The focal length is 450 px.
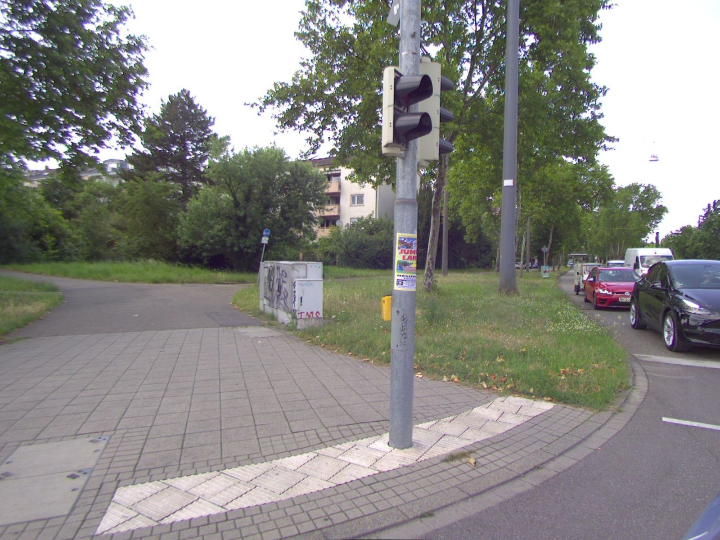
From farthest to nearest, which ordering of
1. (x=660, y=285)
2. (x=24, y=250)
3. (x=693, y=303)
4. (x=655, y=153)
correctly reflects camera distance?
(x=24, y=250) → (x=655, y=153) → (x=660, y=285) → (x=693, y=303)

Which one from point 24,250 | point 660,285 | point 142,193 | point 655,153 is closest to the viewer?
point 660,285

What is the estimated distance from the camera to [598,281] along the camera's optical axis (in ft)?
51.0

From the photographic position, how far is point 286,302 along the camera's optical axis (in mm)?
10299

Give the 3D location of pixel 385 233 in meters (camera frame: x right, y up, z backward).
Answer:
(2.67, 3.55, -45.52)

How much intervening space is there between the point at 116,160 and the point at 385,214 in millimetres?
59083

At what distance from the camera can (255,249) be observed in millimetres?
31431

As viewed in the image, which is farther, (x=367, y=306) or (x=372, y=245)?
(x=372, y=245)

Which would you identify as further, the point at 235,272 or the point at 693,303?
the point at 235,272

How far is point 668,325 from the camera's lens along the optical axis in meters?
8.05

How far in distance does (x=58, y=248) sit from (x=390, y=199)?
33.8 meters

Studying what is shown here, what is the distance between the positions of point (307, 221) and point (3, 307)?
2026 centimetres

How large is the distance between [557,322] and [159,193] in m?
31.7

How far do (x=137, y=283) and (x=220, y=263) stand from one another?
12453 mm

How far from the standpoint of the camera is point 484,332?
317 inches

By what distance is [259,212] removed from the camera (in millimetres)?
29089

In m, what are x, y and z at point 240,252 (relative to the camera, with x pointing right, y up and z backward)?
(-8.14, 1.14, -30.96)

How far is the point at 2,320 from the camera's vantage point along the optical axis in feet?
33.4

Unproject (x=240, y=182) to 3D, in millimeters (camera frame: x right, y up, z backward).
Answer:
(-7402, 5174, -27926)

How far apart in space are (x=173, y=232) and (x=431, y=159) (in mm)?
31722

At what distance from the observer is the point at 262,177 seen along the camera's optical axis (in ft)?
101

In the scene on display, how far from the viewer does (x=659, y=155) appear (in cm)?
2709

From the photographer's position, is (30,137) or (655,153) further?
(655,153)
